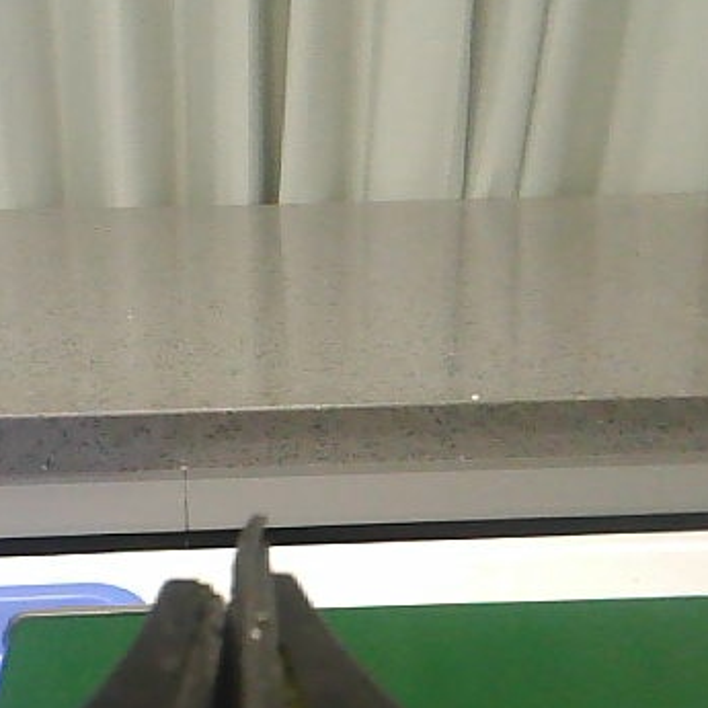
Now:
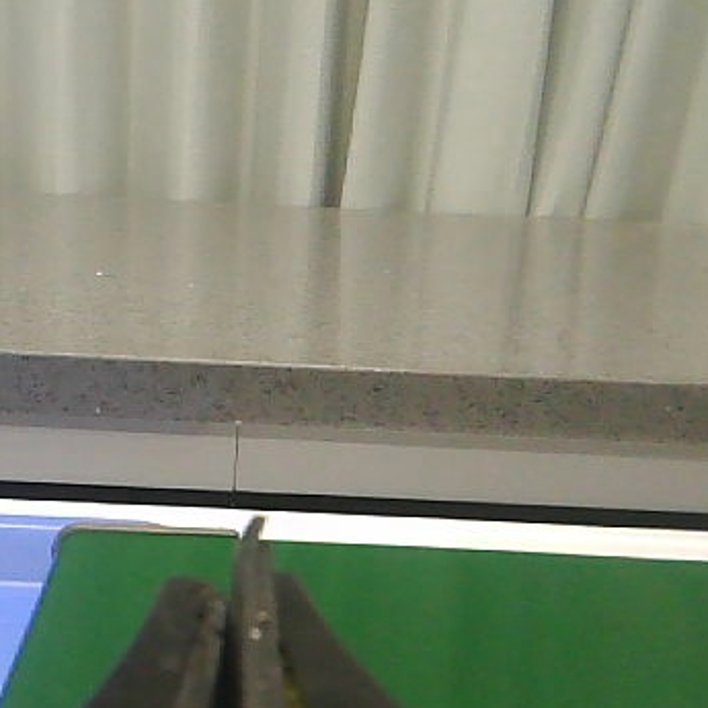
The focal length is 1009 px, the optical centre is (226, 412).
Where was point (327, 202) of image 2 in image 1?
[265, 198]
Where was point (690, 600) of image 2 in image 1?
[618, 645]
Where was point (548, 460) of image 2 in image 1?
[488, 479]
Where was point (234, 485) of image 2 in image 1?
[186, 524]
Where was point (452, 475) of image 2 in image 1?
[397, 500]
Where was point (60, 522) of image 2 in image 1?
[15, 595]
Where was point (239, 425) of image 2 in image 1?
[185, 470]
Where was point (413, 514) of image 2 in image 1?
[362, 539]
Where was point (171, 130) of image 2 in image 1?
[103, 139]
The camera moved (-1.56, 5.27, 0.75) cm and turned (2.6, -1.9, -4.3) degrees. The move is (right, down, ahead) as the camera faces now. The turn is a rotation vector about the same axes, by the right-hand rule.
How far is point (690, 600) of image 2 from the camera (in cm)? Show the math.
Match in image 1: (618, 645)
Lens distortion: small
With the camera's turn undone = (618, 645) rotated by (-2.6, 1.9, 4.3) degrees = (641, 728)
Parallax in y = 728 − 600 = 128 px
Pixels from centre = 728 − 412 = 316 px
Depth = (focal length × move down − pixels from centre × move ahead) / parallax = (1009 × 5.27 − 316 × 0.75) / 128 = (5317.43 − 237) / 128 = 5080.43 / 128 = 39.7 cm
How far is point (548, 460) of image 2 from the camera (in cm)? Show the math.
Match in image 1: (488, 479)
Lens distortion: small
With the camera's turn undone = (488, 479) rotated by (-2.6, 1.9, 4.3) degrees = (518, 547)
Parallax in y = 547 − 460 = 87 px
Pixels from centre = 547 − 412 = 135 px
Depth = (focal length × move down − pixels from centre × move ahead) / parallax = (1009 × 5.27 − 135 × 0.75) / 87 = (5317.43 − 101.25) / 87 = 5216.18 / 87 = 60.0 cm
